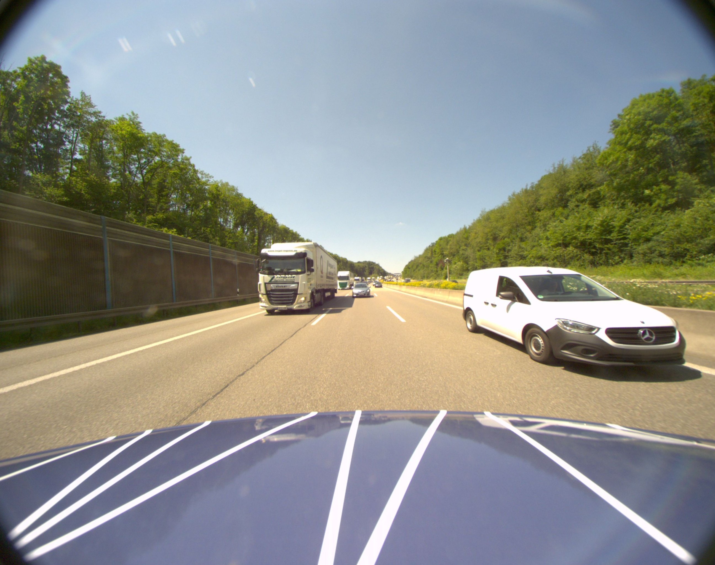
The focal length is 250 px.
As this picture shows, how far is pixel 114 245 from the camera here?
1203 cm

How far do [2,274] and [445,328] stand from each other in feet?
48.2

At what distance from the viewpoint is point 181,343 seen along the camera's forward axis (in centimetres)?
753

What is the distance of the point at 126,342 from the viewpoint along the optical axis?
7983mm

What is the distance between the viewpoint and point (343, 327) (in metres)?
9.30

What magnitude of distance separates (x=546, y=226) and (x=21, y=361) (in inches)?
2675

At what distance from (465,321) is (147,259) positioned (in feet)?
53.4

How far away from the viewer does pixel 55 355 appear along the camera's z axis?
21.8ft

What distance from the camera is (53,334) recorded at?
843cm

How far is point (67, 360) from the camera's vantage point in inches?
239

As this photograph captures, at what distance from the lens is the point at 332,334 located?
823cm

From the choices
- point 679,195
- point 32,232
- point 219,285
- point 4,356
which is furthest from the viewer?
point 679,195

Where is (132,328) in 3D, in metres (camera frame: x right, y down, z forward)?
(-9.89, 1.87, 10.95)

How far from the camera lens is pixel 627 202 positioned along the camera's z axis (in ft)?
107

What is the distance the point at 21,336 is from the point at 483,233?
3215 inches

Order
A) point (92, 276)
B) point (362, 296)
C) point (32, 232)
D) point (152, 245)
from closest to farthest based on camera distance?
1. point (32, 232)
2. point (92, 276)
3. point (152, 245)
4. point (362, 296)

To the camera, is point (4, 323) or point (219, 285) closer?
point (4, 323)

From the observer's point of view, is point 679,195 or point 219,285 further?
point 679,195

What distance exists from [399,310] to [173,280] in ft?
46.0

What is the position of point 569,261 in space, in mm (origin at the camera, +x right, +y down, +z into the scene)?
(33865, -3834, 40386)

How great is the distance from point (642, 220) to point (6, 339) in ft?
165

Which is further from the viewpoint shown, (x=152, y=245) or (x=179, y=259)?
(x=179, y=259)

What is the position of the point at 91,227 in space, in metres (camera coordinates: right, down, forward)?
(-11.79, -2.56, 11.06)
